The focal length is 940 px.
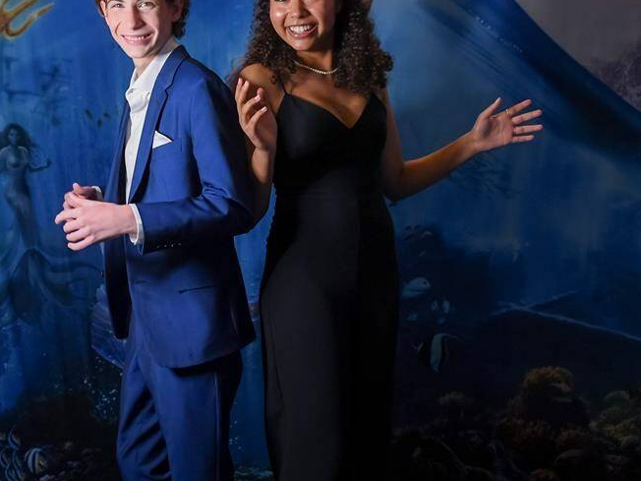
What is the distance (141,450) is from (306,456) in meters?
0.46

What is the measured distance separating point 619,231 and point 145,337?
178 centimetres

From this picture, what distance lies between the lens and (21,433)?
3377mm

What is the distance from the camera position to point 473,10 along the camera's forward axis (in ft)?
11.4

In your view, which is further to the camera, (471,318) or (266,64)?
(471,318)

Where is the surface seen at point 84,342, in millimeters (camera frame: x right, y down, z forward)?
(-903, 390, 3518)

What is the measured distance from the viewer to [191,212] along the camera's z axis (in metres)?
2.15

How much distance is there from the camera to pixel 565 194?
11.2 ft

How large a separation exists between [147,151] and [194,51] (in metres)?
1.47

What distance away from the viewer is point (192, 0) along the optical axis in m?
3.66

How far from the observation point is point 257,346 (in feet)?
12.5

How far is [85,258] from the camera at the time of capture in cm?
352

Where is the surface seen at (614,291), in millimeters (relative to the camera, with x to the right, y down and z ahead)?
(1022, 180, 3331)

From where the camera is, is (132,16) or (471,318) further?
(471,318)

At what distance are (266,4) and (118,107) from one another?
1.21m

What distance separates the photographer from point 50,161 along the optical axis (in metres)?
3.38

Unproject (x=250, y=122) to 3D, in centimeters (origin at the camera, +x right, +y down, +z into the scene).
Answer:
(-17, -29, 231)

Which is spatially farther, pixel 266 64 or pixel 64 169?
pixel 64 169

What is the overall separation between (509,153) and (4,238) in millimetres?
1855

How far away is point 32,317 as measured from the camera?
11.1ft

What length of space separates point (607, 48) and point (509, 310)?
986mm
